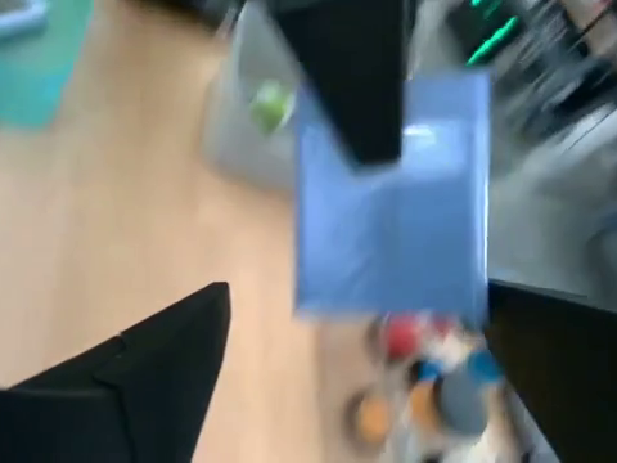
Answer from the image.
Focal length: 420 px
**Question:** farther from camera: the block at pixel column 391, row 205 than point column 17, row 152?
**Answer:** no

**Question:** What's the distance to point column 70, row 94 from the camera position? A rough figure will do.
**Answer:** 325 millimeters

**Question:** Does the camera see point column 514, row 214 at a greater distance than point column 544, row 115?
**Answer:** no

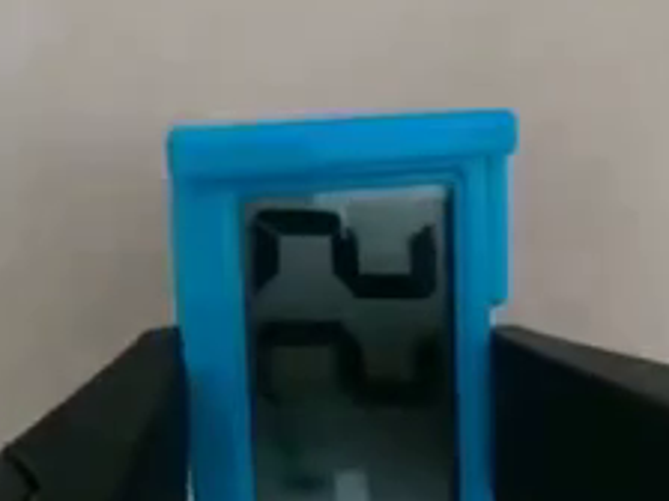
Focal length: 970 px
**Question:** farther from camera: the small bright-blue block at pixel column 344, row 395 than point column 604, row 102?
**Answer:** no

**Question:** What's the distance to point column 607, row 287 from the camera position? A rough figure will do.
**Answer:** 159 millimeters

**Question:** Does the camera see point column 515, row 320 at a greater distance than point column 574, row 439?
**Answer:** yes

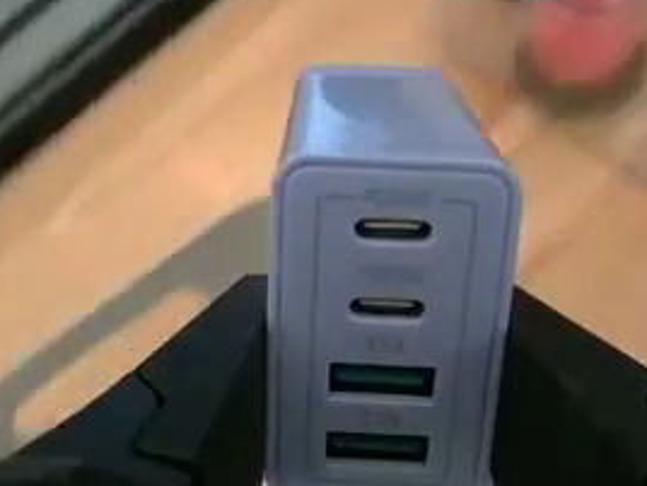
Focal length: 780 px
**Question:** farther from camera: point column 616, row 148 than the pale lilac charger block at pixel column 389, row 276?
**Answer:** yes

**Question:** What's the distance to point column 394, row 405 from the camera position? A rough figure will do.
**Answer:** 94 millimeters

**Question:** Does the camera see point column 510, row 346 at a greater distance than point column 614, row 472?
**Answer:** yes

